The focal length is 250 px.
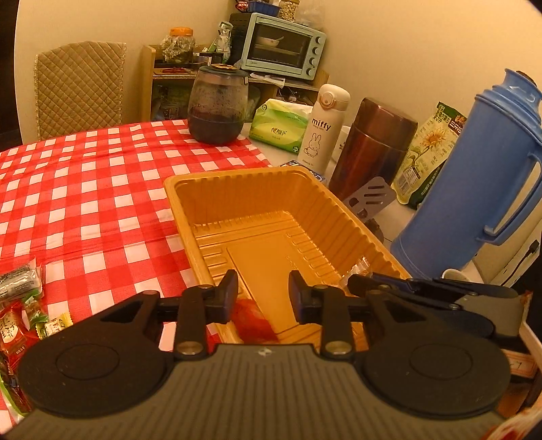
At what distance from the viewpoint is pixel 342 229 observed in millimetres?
319

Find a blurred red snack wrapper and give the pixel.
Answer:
(252, 320)

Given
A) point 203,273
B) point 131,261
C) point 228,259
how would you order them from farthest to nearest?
point 228,259
point 131,261
point 203,273

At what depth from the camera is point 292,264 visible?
0.316 metres

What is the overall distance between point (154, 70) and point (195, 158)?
27.02 inches

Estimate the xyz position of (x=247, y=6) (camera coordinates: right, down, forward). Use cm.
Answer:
(-8.4, -103.3, 94.1)

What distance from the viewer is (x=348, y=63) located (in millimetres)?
1054

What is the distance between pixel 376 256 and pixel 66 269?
366 mm

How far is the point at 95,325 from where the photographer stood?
0.198 ft

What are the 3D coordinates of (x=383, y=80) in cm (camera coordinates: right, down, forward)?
(53.0, -59.2, 92.1)

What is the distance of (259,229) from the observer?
35.2cm

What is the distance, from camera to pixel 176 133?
0.531 m

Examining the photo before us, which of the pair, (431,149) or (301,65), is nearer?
(431,149)

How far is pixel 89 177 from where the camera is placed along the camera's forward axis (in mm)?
349

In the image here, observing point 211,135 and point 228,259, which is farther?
point 211,135

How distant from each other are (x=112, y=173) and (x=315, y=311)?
0.405 metres

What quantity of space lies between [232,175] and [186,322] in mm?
266

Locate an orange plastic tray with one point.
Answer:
(176, 190)

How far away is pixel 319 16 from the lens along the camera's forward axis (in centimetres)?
102.8

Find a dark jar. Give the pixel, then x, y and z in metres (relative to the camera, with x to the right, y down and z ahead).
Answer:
(219, 105), at (-0.089, -0.213, 0.461)
